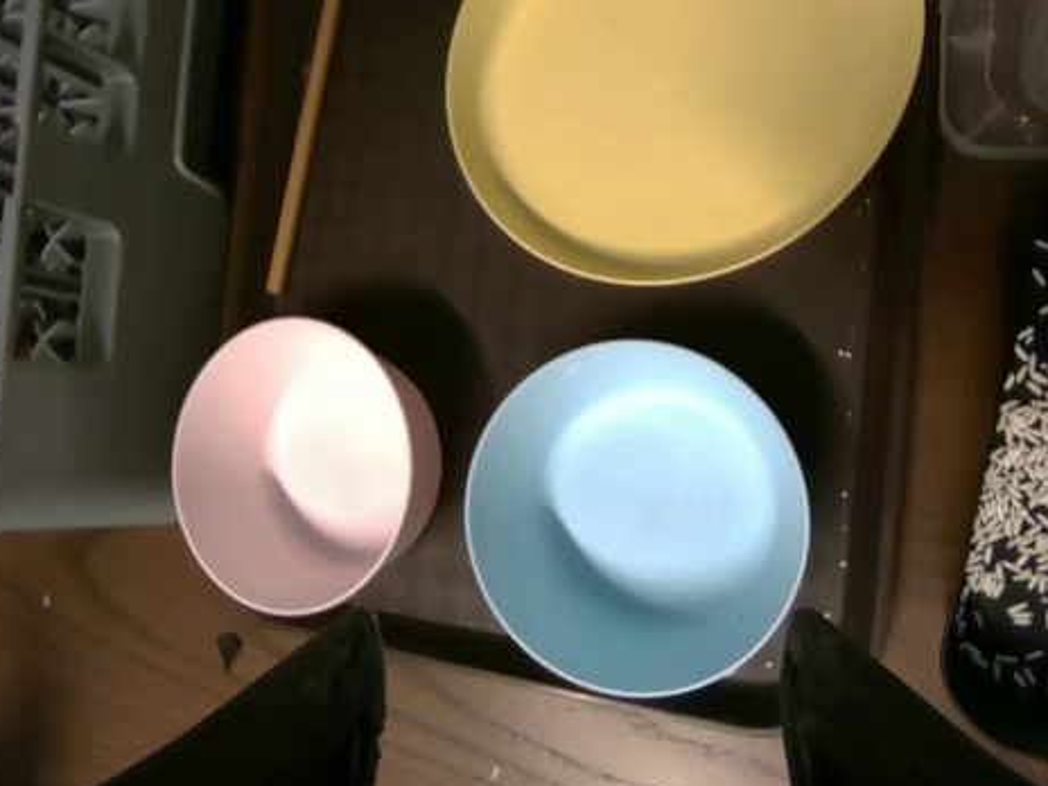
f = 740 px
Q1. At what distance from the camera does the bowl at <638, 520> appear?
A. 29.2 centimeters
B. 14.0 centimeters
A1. A

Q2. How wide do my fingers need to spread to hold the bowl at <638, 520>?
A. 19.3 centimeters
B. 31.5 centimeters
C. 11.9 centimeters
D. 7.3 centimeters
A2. C

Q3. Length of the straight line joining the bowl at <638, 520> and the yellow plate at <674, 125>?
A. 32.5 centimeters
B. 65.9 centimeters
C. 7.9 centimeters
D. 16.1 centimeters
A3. D

